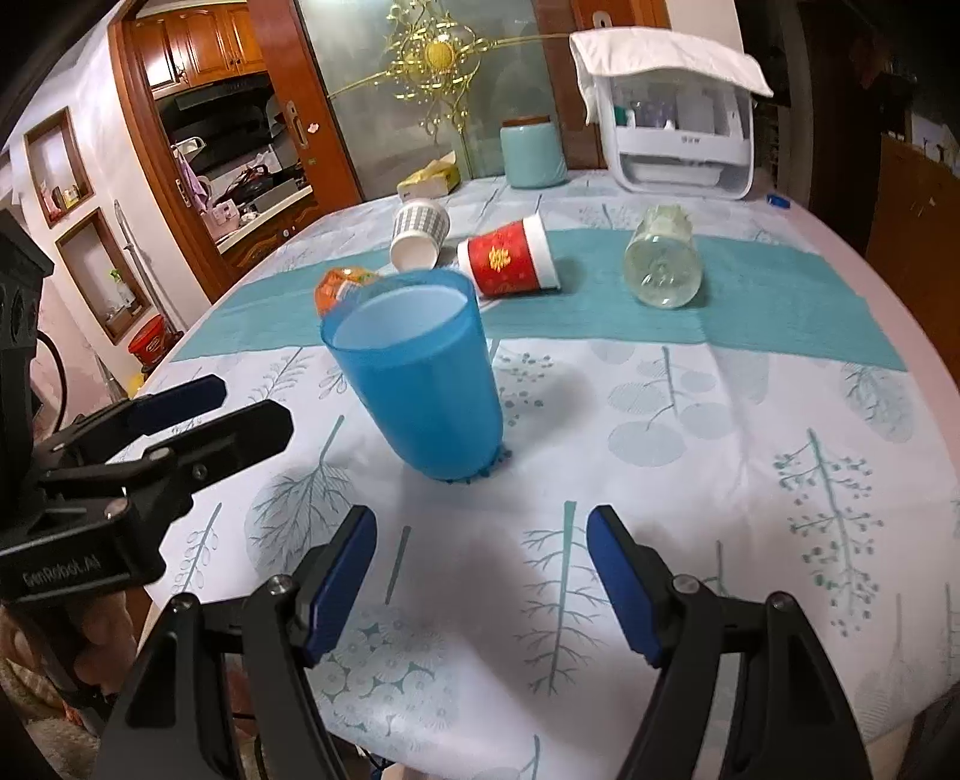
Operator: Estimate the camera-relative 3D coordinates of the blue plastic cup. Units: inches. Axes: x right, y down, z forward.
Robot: (-1.0, -1.0, 5.0)
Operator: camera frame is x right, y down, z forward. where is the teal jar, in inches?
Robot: (3.6, -16.9, 20.5)
